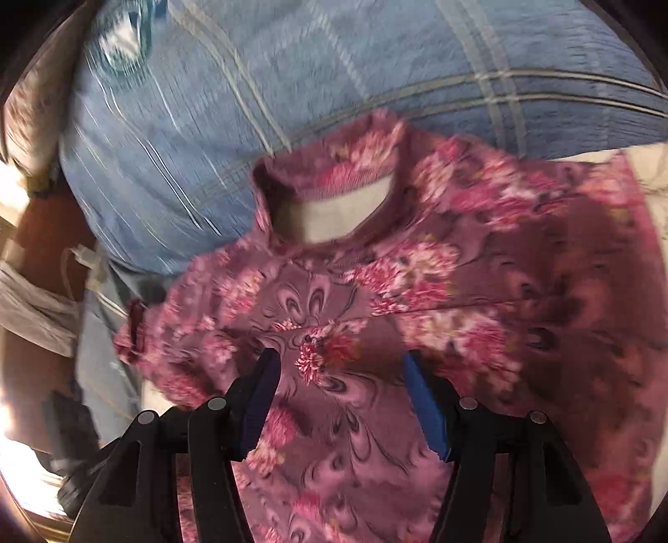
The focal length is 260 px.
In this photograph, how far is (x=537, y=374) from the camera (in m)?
0.082

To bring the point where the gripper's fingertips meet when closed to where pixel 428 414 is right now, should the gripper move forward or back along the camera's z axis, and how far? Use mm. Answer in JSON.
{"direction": "back", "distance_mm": 50}

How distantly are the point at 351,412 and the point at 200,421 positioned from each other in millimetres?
79

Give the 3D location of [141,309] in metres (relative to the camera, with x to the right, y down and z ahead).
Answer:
(-0.334, 0.043, 0.345)

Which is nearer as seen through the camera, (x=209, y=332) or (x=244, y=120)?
(x=244, y=120)

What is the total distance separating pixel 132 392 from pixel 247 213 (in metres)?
0.406

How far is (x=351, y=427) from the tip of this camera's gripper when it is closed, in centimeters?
3.9

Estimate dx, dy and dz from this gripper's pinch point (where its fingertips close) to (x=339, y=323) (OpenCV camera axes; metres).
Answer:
(0.000, -0.015, 0.012)

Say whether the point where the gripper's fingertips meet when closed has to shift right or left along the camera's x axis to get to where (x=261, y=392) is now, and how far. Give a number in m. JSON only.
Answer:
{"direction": "left", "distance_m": 0.031}

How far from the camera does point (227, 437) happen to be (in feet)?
0.207

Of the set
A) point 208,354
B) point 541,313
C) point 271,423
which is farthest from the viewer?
point 208,354

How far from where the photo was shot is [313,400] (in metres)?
0.135

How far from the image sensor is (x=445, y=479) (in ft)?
0.273

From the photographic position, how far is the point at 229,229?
24.4 cm

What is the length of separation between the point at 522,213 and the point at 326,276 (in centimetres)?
11.7

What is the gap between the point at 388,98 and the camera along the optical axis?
4.72 inches

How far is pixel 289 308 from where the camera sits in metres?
0.165

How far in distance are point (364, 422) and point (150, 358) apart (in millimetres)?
354

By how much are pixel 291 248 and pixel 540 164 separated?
159 millimetres

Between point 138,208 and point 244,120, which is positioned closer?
point 244,120

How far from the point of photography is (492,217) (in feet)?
0.353

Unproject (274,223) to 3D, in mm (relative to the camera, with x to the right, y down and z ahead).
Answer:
(-44, -43, 173)

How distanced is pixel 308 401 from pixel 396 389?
5.2cm

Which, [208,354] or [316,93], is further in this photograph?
[208,354]

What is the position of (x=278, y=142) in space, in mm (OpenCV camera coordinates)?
(-42, -102, 161)

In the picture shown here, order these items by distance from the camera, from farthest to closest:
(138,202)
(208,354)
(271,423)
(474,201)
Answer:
(138,202) → (208,354) → (271,423) → (474,201)

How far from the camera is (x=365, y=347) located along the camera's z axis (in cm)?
12.9
